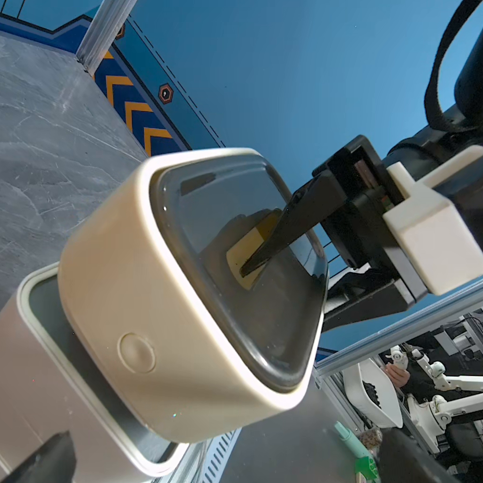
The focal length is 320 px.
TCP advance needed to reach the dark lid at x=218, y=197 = 3.9 in
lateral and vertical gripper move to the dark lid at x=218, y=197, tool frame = 0.2 in left and 1.8 in up
